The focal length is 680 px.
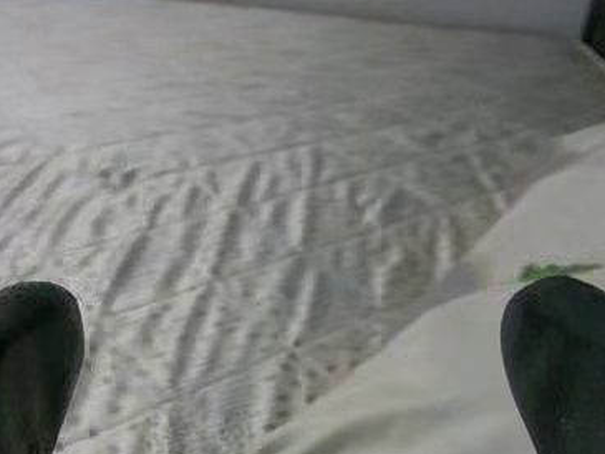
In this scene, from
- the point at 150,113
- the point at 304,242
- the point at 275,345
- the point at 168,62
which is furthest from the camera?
the point at 168,62

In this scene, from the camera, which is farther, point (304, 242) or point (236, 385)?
point (304, 242)

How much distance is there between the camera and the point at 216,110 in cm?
87.1

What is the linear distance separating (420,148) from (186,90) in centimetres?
32.6

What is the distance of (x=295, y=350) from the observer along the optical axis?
1.574 ft

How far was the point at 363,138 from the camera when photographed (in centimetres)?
84.2

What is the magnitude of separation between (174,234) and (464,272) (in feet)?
0.943

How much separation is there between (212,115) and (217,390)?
0.493m

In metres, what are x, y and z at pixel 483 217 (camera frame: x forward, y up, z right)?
(0.695, 0.008, 0.180)

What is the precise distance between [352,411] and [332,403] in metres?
0.016

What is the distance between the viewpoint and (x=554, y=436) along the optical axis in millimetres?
90

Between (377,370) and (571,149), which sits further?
(571,149)

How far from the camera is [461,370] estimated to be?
0.288 metres

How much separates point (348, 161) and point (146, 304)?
1.143 feet

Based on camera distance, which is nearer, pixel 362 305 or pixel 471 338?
pixel 471 338

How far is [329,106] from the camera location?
3.024ft

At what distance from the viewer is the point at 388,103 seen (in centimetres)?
95.7

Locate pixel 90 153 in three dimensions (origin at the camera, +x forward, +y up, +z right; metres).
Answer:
(0.727, 0.080, -0.231)

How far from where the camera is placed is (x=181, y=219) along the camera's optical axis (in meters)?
0.624

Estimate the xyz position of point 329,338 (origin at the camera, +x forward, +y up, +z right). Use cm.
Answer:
(49.6, -8.3, 1.9)

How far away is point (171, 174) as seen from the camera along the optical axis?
0.703 m

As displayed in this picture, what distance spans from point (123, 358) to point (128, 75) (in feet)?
1.968

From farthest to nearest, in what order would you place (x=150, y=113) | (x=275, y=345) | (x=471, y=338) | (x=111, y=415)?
(x=150, y=113), (x=275, y=345), (x=111, y=415), (x=471, y=338)
